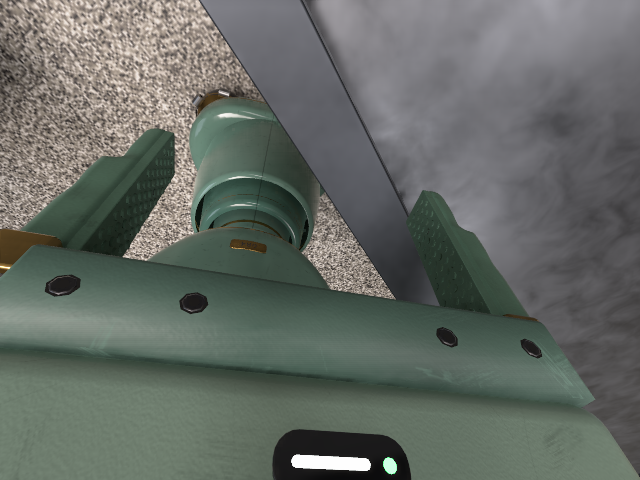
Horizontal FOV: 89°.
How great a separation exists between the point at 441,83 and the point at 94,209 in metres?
0.319

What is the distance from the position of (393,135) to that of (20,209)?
5.603 feet

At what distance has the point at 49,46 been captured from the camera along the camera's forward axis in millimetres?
1025

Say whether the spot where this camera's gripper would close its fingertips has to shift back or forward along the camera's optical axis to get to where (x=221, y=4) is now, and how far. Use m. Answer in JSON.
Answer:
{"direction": "forward", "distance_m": 0.068}

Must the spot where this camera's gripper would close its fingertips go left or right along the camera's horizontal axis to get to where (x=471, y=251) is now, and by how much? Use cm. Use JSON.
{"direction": "right", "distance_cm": 6.4}

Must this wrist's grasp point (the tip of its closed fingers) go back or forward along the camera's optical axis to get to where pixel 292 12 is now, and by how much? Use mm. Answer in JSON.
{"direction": "forward", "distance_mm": 73}

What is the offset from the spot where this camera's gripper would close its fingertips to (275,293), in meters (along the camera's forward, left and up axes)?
(-0.085, 0.001, -0.037)

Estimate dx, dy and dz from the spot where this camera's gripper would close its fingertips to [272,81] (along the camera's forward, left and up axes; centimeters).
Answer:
(10.0, 2.8, 9.4)

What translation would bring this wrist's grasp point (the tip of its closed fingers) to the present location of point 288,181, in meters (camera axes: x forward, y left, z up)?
(0.628, 0.067, 0.112)

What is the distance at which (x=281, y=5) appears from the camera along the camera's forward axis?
0.723 feet

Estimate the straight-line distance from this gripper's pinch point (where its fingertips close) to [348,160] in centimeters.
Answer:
15.4

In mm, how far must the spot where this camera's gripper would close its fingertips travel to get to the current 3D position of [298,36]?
143

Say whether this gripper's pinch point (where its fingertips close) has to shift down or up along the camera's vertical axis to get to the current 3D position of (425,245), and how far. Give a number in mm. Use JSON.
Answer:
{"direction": "down", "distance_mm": 29}

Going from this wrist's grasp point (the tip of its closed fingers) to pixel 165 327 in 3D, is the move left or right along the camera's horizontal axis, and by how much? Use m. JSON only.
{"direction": "left", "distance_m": 0.017}

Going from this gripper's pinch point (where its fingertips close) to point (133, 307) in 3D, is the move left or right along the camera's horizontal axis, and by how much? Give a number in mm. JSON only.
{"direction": "left", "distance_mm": 23}

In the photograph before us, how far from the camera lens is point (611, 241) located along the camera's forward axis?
0.453 metres

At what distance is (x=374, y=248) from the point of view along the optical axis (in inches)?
14.26

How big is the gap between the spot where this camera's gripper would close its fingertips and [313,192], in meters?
0.728

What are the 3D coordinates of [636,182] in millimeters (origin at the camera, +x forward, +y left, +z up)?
(393, -379, 69)

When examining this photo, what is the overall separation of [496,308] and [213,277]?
0.085m
